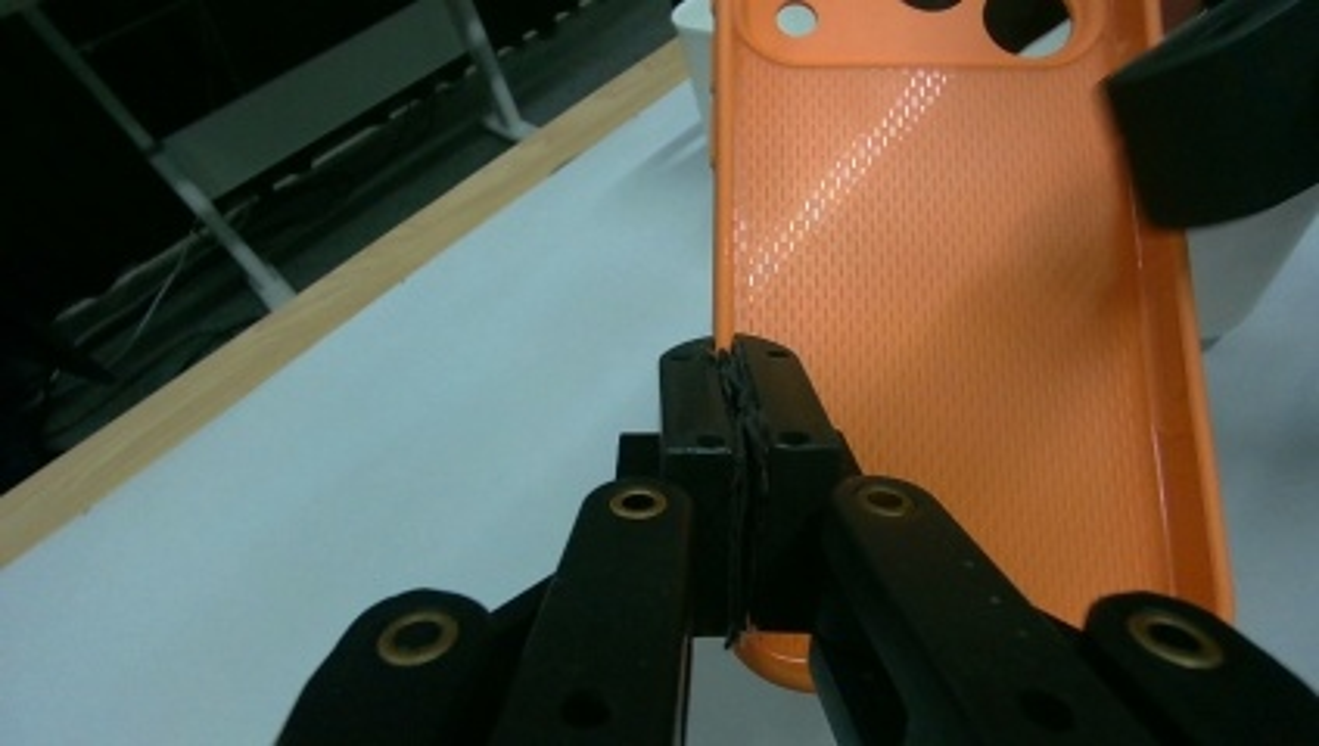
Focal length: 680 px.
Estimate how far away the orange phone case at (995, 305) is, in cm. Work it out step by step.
True size ≈ 6.7 cm
Opposite edges: (716, 323), (1191, 294)
Apparent size = √((1191 - 716)² + (323 - 294)²) = 476 px
Depth = focal length · true size / apparent size = 680 · 6.7 / 476 = 9.6 cm
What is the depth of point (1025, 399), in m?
0.100
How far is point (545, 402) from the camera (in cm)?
31.6
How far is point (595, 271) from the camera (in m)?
0.372
